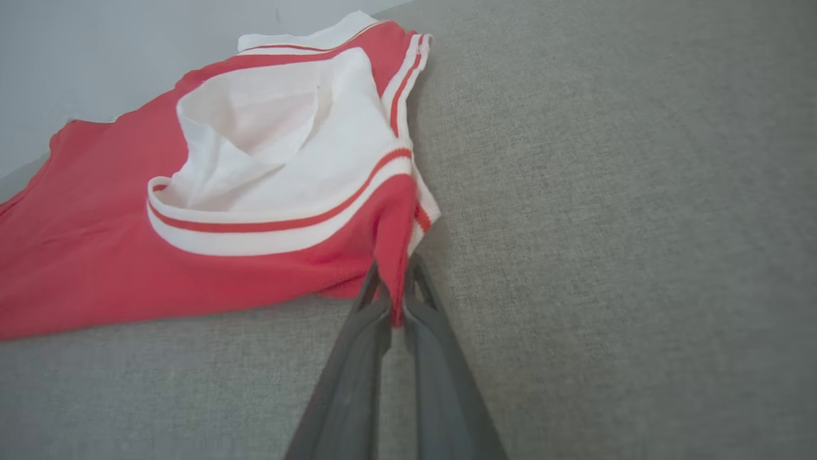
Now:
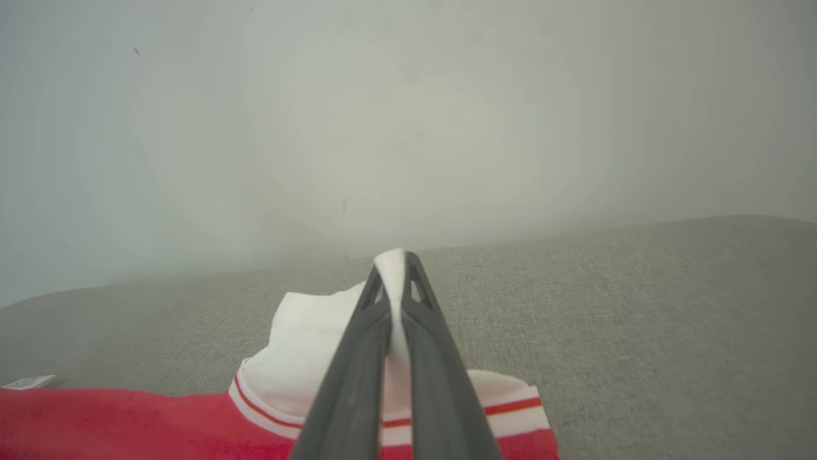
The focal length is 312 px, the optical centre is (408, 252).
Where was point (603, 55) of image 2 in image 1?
out of view
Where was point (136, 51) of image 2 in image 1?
out of view
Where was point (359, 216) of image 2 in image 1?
[285, 15]
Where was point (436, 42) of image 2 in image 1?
out of view
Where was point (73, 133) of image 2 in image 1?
out of view
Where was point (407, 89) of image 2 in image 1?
out of view
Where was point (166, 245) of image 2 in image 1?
[110, 92]
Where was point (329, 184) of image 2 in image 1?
out of view
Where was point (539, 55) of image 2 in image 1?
out of view
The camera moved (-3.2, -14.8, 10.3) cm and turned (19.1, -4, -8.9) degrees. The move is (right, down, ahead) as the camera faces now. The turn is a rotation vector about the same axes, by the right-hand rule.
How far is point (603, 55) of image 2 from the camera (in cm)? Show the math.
Same point in image 1: out of view, so can't triangulate
Estimated depth ~ 30.5 cm
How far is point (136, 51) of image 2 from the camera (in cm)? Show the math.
Same point in image 1: out of view, so can't triangulate
Estimated depth ~ 35.8 cm
